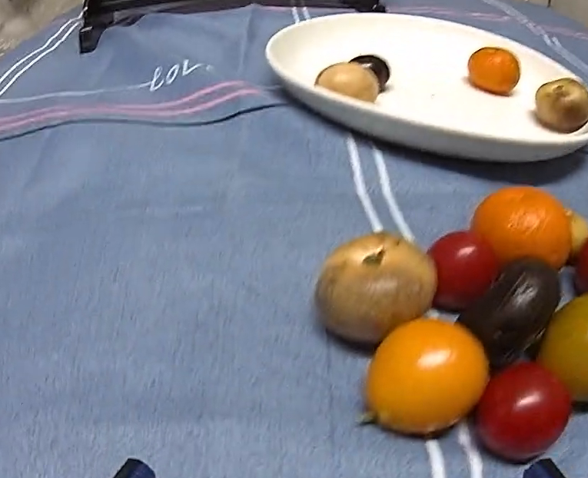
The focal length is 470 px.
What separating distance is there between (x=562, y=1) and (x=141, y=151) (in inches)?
53.46

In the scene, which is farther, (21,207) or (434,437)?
(21,207)

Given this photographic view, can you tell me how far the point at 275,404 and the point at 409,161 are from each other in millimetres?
164

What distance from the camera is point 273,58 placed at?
31.5 centimetres

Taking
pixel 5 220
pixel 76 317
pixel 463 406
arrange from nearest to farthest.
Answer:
pixel 463 406 < pixel 76 317 < pixel 5 220

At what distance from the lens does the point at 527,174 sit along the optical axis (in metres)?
0.27

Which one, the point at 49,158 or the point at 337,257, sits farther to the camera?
the point at 49,158

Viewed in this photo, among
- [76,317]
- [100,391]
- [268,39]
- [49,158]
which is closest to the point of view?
[100,391]

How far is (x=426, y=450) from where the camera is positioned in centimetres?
13.4

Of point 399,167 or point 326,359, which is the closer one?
point 326,359

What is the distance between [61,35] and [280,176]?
1.460 feet

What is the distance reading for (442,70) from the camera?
380mm

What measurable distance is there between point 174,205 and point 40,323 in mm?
89

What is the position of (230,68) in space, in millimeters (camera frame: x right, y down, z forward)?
(-54, -143, 375)

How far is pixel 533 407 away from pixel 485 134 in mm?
157

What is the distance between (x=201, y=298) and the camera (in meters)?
0.19

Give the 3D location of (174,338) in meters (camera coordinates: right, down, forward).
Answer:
(-0.045, 0.036, 0.170)

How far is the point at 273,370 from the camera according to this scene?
0.525 feet

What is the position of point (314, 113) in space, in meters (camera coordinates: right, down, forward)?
(0.012, -0.079, 0.287)

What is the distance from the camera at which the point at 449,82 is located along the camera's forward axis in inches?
14.23

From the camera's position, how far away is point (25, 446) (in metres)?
0.13

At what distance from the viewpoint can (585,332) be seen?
136 mm

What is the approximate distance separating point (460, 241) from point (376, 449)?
8.6 centimetres
